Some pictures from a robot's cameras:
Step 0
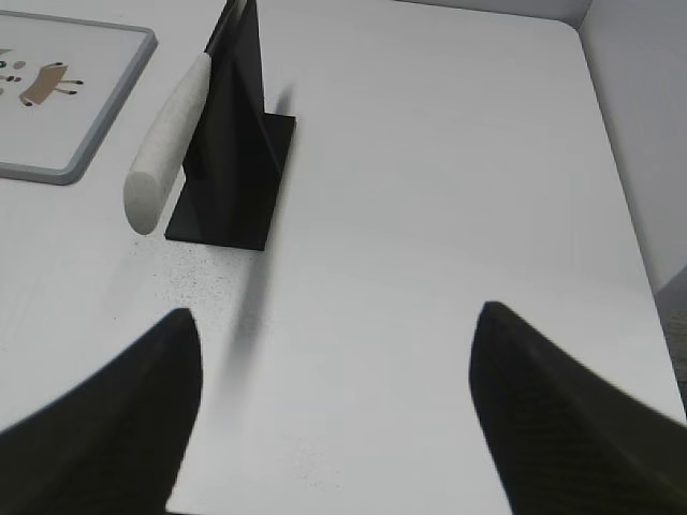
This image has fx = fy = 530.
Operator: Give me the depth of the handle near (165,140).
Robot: 274 millimetres
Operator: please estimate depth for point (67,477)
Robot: 63 millimetres
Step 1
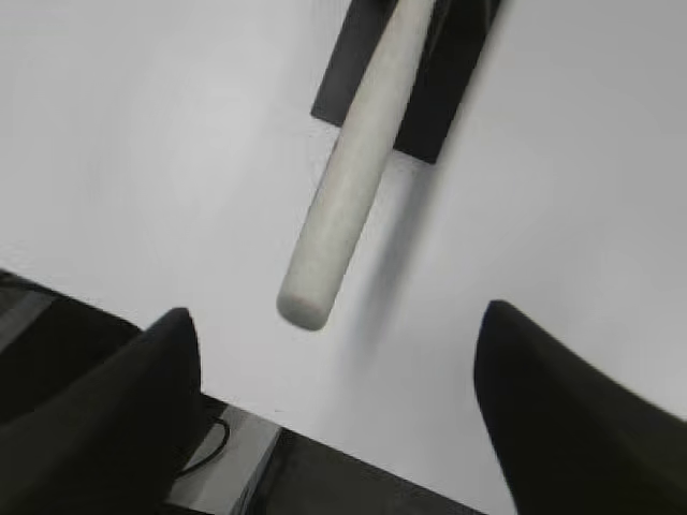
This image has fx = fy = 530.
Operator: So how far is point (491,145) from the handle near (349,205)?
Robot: 167 millimetres
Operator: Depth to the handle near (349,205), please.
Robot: 173 millimetres
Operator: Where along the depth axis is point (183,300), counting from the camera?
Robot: 327 millimetres
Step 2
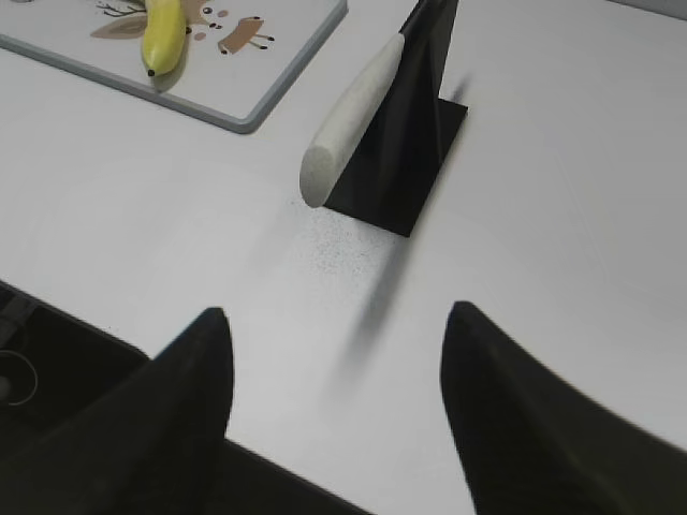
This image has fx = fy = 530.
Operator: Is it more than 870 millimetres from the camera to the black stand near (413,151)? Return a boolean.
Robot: false
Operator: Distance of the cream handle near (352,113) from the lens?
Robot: 276 millimetres
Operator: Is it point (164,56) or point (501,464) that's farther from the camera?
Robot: point (164,56)
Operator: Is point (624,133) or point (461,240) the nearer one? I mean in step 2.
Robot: point (461,240)
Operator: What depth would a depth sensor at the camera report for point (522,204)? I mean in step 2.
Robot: 425 millimetres
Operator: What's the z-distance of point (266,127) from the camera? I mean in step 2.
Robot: 474 millimetres
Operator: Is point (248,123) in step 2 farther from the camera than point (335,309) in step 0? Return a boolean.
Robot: true
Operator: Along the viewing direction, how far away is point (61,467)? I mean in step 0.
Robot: 64 millimetres
